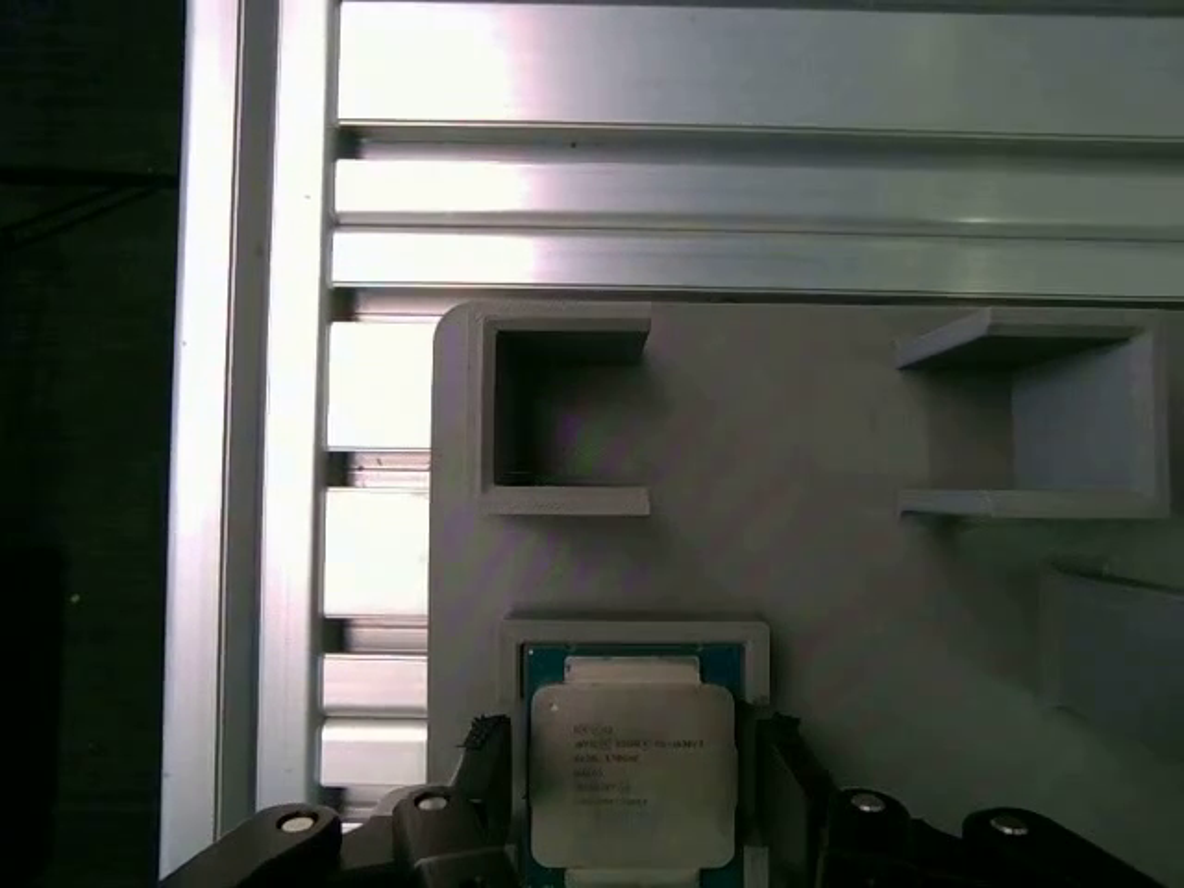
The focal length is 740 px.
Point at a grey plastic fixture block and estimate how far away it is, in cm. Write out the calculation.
Position in the image: (1079, 369)
Opposite edges: (1033, 311), (1033, 517)
Size in the image = 517 - 311 = 206 px
Real size ≈ 3.7 cm
Depth = focal length * real size / size in the image = 740 * 3.7 / 206 = 13.3 cm
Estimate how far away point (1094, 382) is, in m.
0.141
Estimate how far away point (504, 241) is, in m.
0.178
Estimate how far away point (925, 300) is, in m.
0.178
